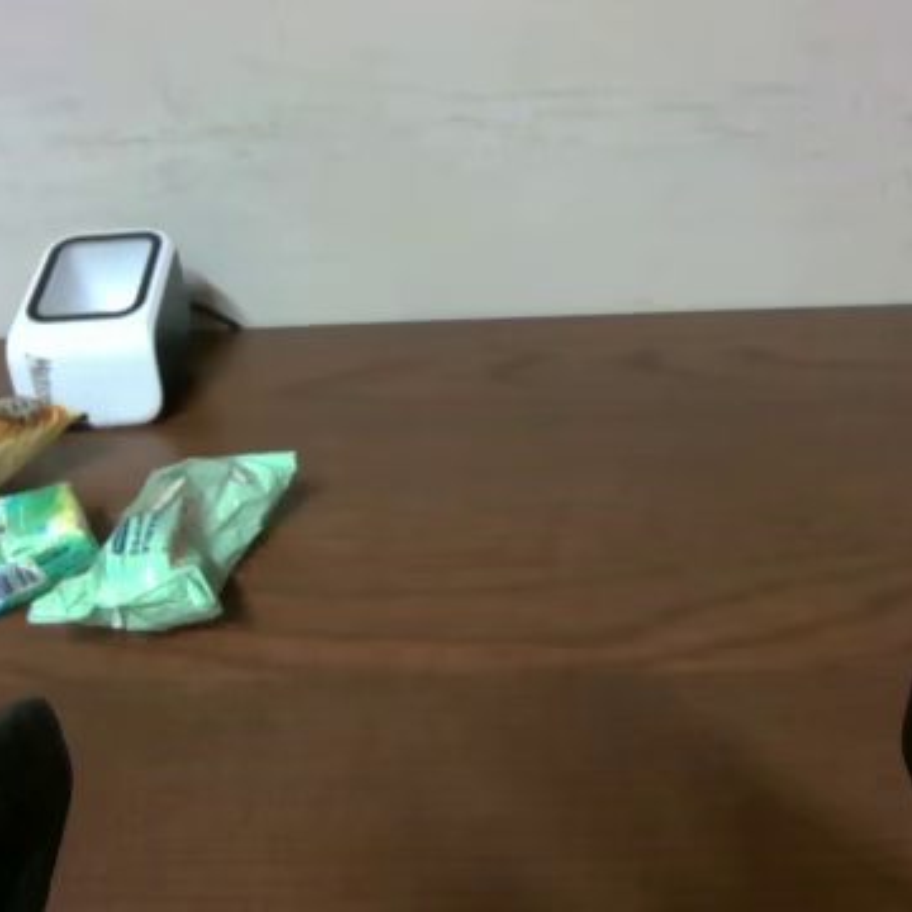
Would the white barcode scanner at pixel [102, 320] make it through a 5.4 cm-wide passage? Format: JSON Answer: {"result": false}
